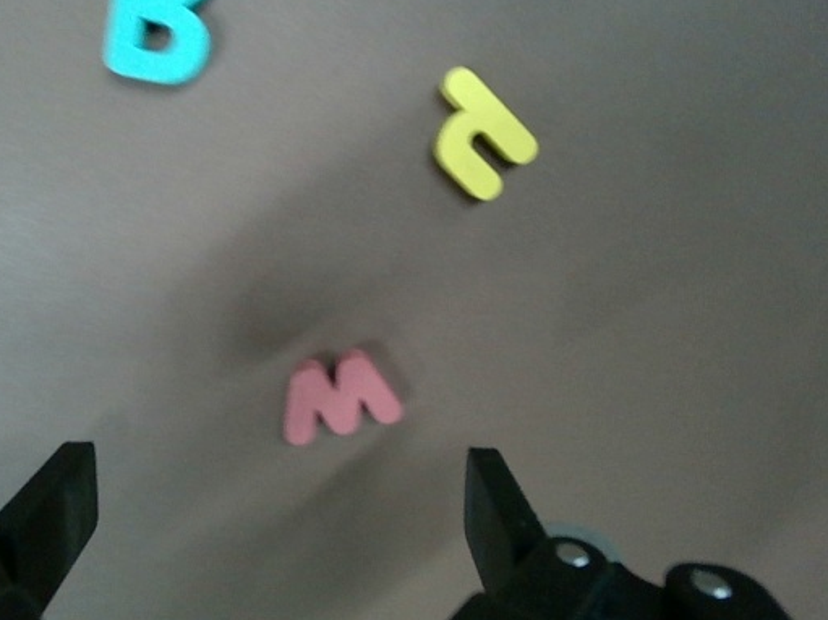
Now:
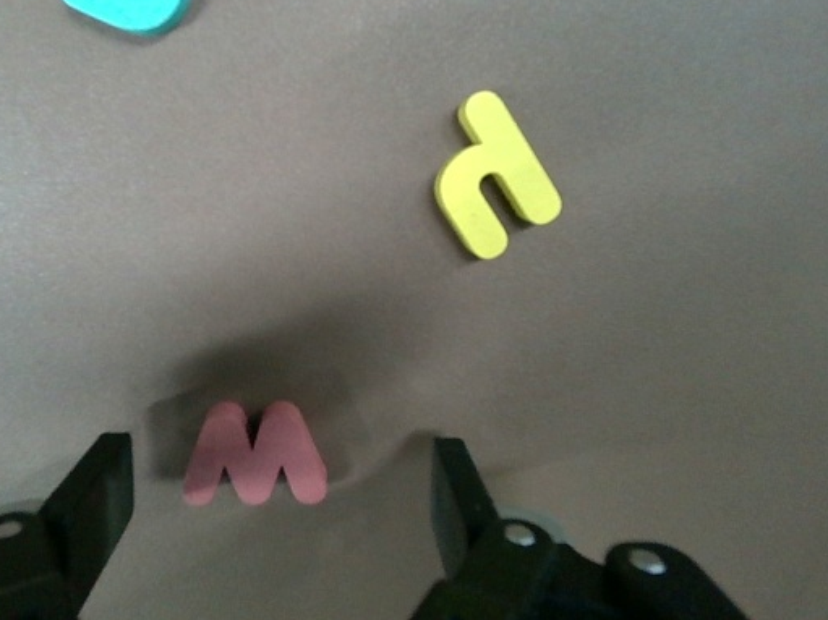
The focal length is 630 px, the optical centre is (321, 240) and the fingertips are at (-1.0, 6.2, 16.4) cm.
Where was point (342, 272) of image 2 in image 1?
[373, 234]
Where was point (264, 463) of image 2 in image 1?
[346, 399]
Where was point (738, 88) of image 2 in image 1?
[656, 19]
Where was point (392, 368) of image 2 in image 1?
[430, 301]
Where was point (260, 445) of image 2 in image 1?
[340, 387]
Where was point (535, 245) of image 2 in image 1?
[522, 178]
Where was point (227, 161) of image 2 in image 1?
[263, 166]
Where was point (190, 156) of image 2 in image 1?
[231, 169]
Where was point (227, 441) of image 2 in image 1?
[313, 389]
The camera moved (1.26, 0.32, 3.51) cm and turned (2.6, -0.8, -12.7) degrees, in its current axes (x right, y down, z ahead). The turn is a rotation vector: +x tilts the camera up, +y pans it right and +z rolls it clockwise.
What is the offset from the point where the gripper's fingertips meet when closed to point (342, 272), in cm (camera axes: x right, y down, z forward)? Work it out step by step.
Same point in image 1: (373, 234)
Lens distortion: small
Without the rotation = (373, 234) rotated by (-2.6, 0.8, 12.7) degrees = (379, 275)
Disparity in x = 379 - 342 = 37 px
Pixels from centre = 379 - 321 = 58 px
Depth = (focal length * move right - pixels from centre * move ahead) / disparity = (630 * 1.26 - 58 * 3.51) / 37 = (793.8 - 203.58) / 37 = 590.22 / 37 = 16.0 cm
Right of the camera = (x - centre x) * depth / focal length = (342 - 321) * 16.0 / 630 = 0.5 cm
Down from the camera = (y - centre y) * depth / focal length = (272 - 240) * 16.0 / 630 = 0.8 cm
Offset = (right, down, depth) - fingertips = (0.5, 0.8, 16.0) - (-1.0, 6.2, 16.4) = (1.5, -5.4, -0.4) cm
Between the fingers? no
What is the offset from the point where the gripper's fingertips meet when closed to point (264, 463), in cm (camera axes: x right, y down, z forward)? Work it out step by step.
Same point in image 1: (346, 399)
Lens distortion: small
Without the rotation = (346, 399) rotated by (-2.6, 0.8, 12.7) degrees = (316, 432)
Disparity in x = 316 - 264 = 52 px
Pixels from centre = 316 - 321 = -5 px
Depth = (focal length * move right - pixels from centre * move ahead) / disparity = (630 * 1.26 - (-5) * 3.51) / 52 = (793.8 - (-17.55)) / 52 = 811.35 / 52 = 15.6 cm
Right of the camera = (x - centre x) * depth / focal length = (264 - 321) * 15.6 / 630 = -1.4 cm
Down from the camera = (y - centre y) * depth / focal length = (463 - 240) * 15.6 / 630 = 5.5 cm
Offset = (right, down, depth) - fingertips = (-1.4, 5.5, 15.6) - (-1.0, 6.2, 16.4) = (-0.4, -0.7, -0.8) cm
Between the fingers? yes
